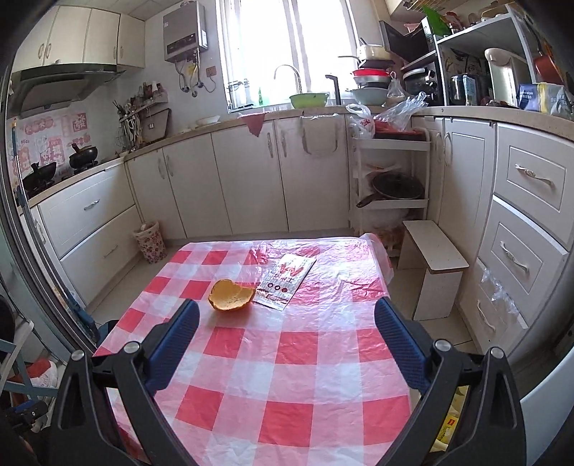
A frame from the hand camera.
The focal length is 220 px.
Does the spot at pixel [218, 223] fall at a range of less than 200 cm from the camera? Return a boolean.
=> True
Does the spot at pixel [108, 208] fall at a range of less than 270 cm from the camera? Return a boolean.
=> True
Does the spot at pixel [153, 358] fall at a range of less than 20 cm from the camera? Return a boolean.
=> True
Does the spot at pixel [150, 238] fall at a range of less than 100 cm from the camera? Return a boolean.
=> False
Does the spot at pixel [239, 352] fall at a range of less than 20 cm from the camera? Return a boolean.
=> False
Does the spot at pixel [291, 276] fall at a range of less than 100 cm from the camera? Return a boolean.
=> True
